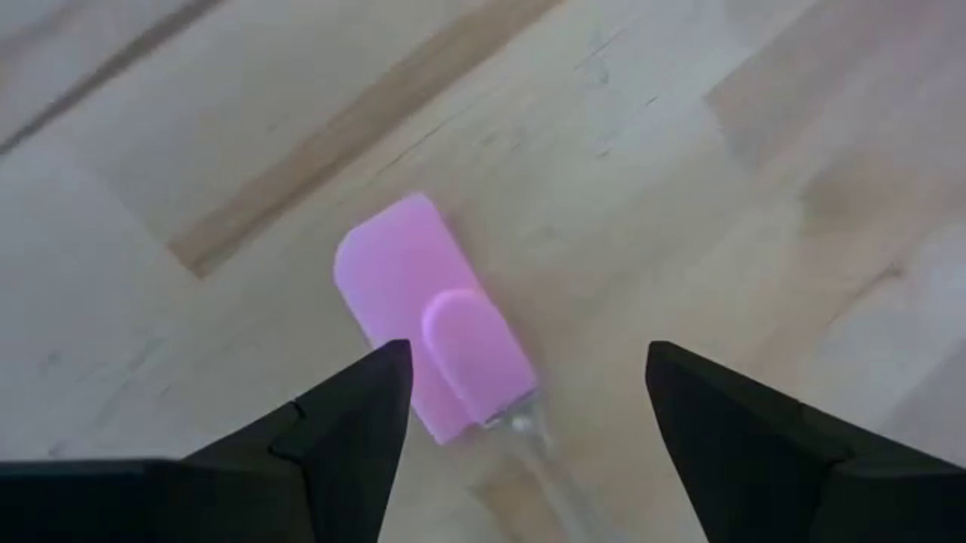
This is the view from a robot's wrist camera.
the pink spatula at [430, 308] left/right of gripper - Left
fingers to the pink spatula at [430, 308] forward along the tool axis - 1.6 centimeters
the pink spatula at [430, 308] vertical offset from gripper line, end-effector frame - Up 0.6 centimeters
